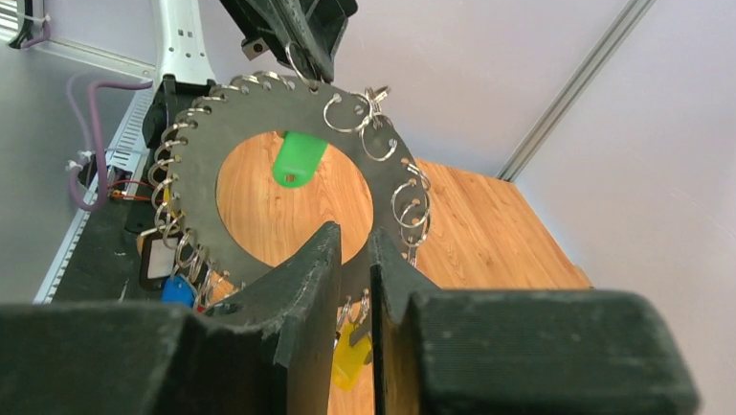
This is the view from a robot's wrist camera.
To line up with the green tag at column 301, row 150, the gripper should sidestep left.
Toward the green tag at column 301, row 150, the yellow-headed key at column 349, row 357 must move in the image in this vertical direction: up.
